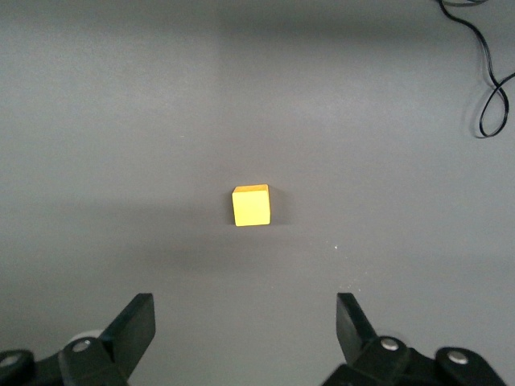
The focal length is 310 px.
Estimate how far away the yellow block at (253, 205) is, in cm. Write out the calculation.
Real size ≈ 5.0 cm
Edge pixels: (233, 207), (269, 204)
Apparent size = √((269 − 233)² + (207 − 204)²) = 36 px
Distance = focal length × real size / apparent size = 310 × 5.0 / 36 = 43.1 cm
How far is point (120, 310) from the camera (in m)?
0.542
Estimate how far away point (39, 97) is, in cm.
47.5
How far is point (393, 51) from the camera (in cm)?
44.0
